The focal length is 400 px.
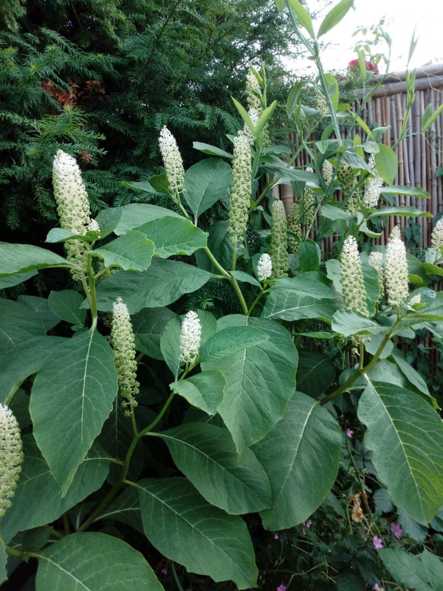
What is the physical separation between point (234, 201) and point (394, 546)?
95 centimetres

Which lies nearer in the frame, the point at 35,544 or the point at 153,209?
the point at 35,544

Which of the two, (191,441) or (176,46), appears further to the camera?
(176,46)

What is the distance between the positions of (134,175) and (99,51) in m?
0.43

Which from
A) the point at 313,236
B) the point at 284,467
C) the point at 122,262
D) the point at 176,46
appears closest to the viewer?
the point at 122,262

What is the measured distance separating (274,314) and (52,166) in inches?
24.4

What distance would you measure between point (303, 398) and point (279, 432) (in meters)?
0.10

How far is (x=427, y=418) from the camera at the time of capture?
73 centimetres

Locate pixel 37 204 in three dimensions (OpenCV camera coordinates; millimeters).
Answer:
(-465, -230, 1017)

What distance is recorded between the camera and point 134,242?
2.12 ft

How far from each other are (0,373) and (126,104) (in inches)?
32.6

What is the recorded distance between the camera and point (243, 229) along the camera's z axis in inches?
35.6

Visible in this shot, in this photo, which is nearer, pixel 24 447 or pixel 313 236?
pixel 24 447

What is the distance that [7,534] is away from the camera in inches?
24.9

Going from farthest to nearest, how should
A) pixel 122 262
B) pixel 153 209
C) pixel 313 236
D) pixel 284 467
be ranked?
1. pixel 313 236
2. pixel 153 209
3. pixel 284 467
4. pixel 122 262

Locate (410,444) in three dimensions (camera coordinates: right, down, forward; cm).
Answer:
(33, 26, 71)

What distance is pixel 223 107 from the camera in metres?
1.35

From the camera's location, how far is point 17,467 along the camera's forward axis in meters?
0.61

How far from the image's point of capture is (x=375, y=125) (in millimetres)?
1803

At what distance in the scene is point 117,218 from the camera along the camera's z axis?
0.77 metres

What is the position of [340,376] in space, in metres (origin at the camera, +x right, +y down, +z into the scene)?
(0.28, 0.19, 0.94)

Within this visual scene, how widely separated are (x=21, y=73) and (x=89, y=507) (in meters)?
0.98

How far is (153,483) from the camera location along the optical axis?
2.51 feet
